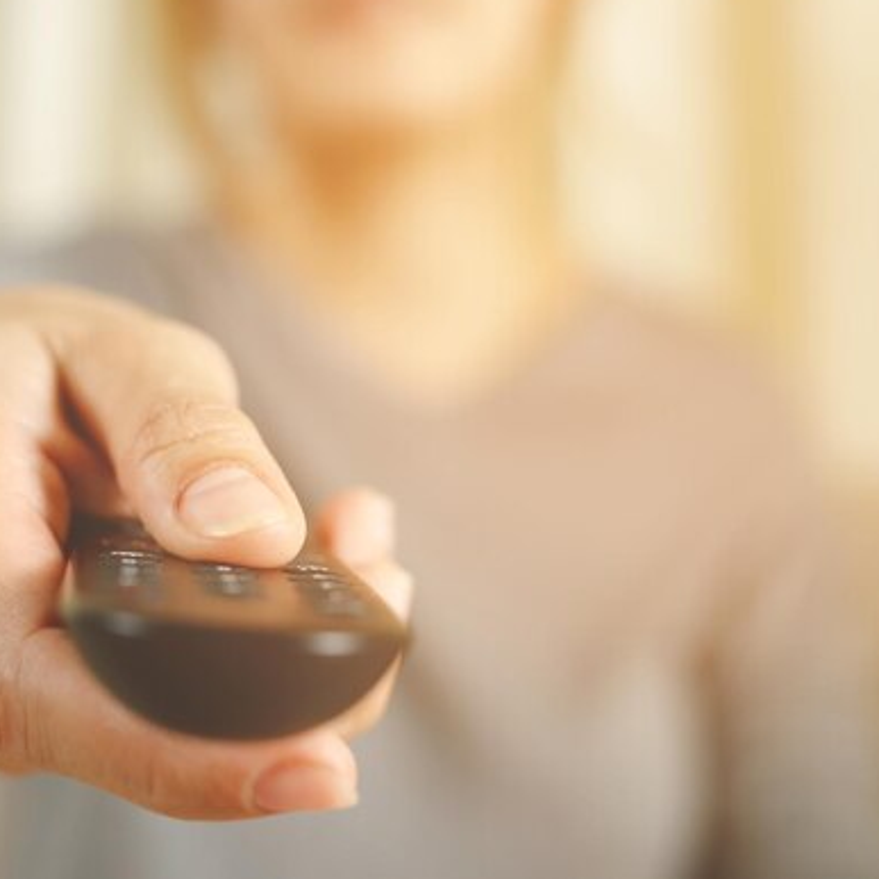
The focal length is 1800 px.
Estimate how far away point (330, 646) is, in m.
0.252
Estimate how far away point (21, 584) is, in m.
0.300
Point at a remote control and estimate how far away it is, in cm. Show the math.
Pixel: (223, 632)
Edge pixels: (60, 600), (387, 668)
Size in pixels = sqrt((387 - 60)^2 + (668 - 600)^2) = 334 px
Real size ≈ 4.8 cm
Depth = focal length * real size / size in pixels = 1800 * 4.8 / 334 = 25.9 cm
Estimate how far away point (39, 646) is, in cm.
28.9
